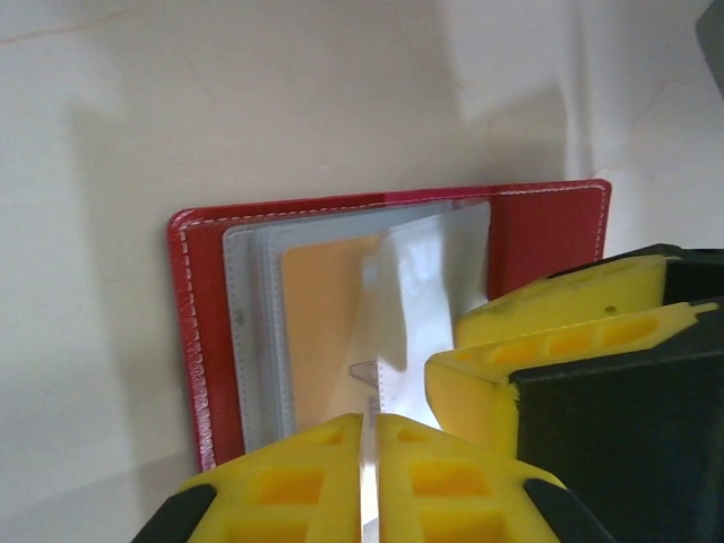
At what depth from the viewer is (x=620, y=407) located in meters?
0.08

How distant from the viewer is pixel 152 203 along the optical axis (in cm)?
9.7

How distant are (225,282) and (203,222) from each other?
0.01 metres

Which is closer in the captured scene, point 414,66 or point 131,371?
point 131,371

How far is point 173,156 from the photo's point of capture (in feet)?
0.32

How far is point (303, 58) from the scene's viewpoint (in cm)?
10.8

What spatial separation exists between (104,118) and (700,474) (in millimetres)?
128

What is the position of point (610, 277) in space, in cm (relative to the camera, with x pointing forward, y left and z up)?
(12.4, -7.0, -0.2)

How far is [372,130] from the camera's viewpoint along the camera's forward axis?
123 millimetres

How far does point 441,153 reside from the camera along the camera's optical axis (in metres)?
0.14

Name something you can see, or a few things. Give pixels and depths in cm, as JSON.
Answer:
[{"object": "orange-yellow credit card", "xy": [322, 318], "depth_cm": 11.9}, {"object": "card holder", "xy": [194, 328], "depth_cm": 10.3}]

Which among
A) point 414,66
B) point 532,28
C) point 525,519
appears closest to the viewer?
point 525,519

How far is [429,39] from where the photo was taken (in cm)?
12.6

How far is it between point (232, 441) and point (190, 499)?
0.05 m

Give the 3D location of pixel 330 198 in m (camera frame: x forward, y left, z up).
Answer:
(0.118, 0.008, 0.019)

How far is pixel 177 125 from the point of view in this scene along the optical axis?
9.7cm

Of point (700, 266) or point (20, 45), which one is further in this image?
point (700, 266)

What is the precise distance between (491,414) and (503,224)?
81 mm
